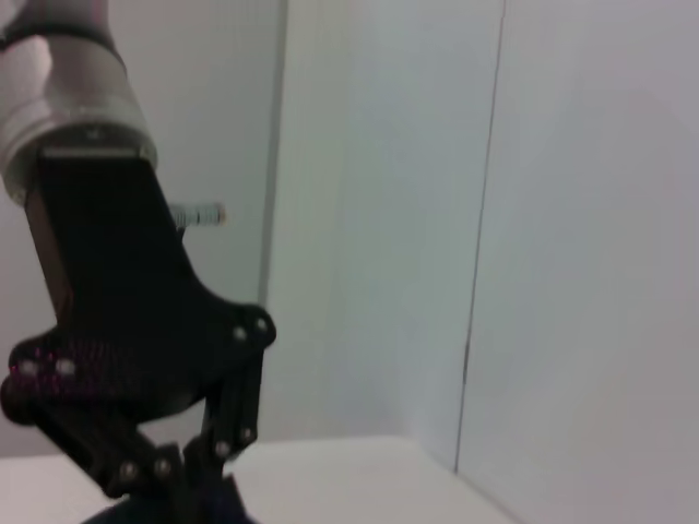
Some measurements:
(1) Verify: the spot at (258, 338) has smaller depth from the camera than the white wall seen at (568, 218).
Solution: Yes
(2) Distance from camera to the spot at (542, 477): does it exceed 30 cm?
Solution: Yes
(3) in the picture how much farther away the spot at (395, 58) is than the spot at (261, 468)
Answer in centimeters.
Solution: 17.6
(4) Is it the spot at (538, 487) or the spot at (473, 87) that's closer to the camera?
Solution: spot at (538, 487)
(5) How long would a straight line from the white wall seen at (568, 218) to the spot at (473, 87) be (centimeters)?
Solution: 21.3
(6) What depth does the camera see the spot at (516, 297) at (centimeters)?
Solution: 65.9
